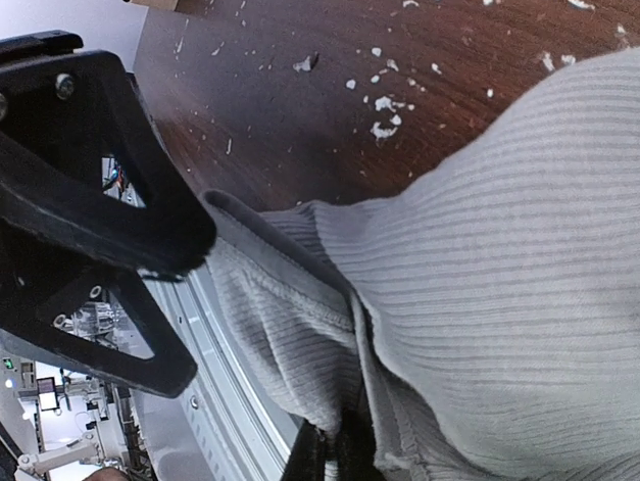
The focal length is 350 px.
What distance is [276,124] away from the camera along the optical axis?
133mm

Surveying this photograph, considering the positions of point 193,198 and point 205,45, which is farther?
point 205,45

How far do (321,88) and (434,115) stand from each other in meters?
0.048

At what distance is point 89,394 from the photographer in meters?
2.642

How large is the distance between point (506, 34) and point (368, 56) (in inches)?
1.72

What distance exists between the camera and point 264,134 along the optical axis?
0.458 ft

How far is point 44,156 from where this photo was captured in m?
0.073

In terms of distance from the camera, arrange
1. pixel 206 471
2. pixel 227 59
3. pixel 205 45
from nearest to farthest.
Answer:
pixel 227 59
pixel 205 45
pixel 206 471

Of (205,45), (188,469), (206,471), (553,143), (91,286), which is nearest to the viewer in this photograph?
(553,143)

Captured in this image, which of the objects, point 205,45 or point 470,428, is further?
point 205,45

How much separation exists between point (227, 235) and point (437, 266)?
0.054 m

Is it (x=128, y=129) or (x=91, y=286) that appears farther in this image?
(x=91, y=286)

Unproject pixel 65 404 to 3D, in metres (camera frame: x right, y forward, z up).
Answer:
(-2.463, 2.469, -1.589)

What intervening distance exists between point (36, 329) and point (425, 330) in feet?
0.383

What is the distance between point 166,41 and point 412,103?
336 mm

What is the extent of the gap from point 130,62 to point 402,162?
643mm

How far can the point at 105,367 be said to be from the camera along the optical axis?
0.086m

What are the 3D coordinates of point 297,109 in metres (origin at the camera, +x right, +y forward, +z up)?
(-0.008, 0.122, 0.048)

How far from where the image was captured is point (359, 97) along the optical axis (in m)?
0.098

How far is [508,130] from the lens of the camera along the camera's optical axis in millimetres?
59

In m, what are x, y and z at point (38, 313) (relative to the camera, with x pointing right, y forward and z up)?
(-0.097, 0.090, -0.025)

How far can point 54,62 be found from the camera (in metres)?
0.067

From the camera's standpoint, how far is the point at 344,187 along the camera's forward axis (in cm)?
10.4
